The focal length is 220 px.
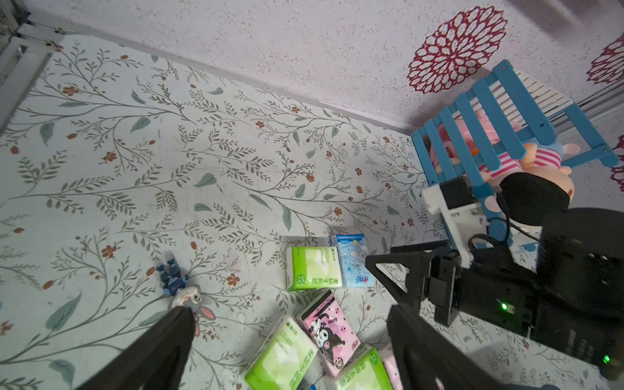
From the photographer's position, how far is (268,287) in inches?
11.68

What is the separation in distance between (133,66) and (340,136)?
1.270ft

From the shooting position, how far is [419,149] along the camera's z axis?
559 millimetres

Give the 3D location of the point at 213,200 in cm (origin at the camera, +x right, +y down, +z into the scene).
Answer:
(-12.0, 1.1, 31.5)

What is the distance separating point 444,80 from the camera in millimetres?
506

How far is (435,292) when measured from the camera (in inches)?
9.39

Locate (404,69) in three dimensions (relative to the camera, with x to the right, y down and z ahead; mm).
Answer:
(234, -254, 477)

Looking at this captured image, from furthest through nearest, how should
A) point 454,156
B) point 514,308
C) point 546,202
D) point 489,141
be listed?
point 454,156 → point 489,141 → point 546,202 → point 514,308

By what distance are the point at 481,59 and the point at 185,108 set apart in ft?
1.990

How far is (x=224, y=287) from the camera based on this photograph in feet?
0.903

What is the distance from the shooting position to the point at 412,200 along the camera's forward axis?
481mm

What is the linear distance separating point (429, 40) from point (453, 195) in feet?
1.108

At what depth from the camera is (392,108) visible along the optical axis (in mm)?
572

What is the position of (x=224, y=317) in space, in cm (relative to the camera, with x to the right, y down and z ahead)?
(-8.7, 14.1, 26.3)

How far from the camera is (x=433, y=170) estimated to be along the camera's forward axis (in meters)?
0.520

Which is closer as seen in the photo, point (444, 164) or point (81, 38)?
point (81, 38)

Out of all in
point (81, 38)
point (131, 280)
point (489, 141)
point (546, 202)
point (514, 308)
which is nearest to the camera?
point (514, 308)

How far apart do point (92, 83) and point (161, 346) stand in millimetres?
404

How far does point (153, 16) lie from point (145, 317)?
0.431 m

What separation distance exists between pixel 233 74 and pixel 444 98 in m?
0.518

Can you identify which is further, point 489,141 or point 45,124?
point 489,141

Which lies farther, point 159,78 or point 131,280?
point 159,78

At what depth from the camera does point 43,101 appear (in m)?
0.282
